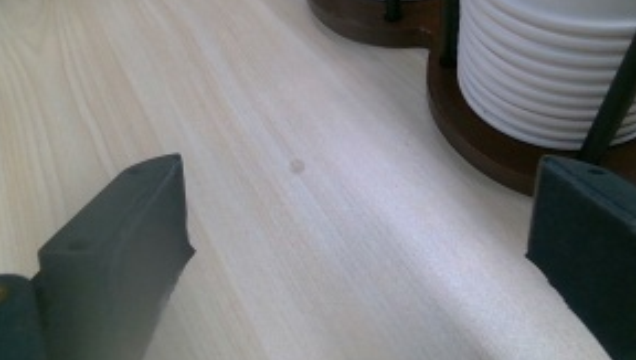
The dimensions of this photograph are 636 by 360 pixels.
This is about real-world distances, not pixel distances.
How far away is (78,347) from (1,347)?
0.02 metres

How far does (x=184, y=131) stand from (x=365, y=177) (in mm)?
85

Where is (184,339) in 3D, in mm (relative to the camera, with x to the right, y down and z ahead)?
(-44, 52, 159)

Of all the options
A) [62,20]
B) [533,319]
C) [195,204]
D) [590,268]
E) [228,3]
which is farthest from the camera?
[62,20]

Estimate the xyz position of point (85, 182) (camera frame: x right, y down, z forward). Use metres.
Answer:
(-0.100, 0.001, 0.204)

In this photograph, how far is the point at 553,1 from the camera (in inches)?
4.61

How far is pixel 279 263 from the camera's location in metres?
0.17

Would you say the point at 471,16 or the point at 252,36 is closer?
the point at 471,16

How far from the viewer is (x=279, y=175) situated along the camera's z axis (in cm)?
18.6

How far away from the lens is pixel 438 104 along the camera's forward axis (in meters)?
0.18

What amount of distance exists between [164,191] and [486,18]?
104mm

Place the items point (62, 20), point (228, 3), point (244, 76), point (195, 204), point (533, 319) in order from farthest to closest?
1. point (62, 20)
2. point (228, 3)
3. point (244, 76)
4. point (195, 204)
5. point (533, 319)

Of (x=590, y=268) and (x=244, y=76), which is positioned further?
(x=244, y=76)

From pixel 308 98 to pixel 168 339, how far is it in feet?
0.36

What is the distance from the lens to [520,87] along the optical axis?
5.62 inches

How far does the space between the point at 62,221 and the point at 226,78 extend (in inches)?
3.67

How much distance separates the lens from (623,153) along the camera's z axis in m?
0.15

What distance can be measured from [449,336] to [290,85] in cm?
12.3

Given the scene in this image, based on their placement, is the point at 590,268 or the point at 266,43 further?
the point at 266,43

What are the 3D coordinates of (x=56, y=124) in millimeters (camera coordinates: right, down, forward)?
(-126, -27, 228)

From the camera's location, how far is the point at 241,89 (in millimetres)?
216

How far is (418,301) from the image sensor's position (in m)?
0.15

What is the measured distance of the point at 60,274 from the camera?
0.07 metres
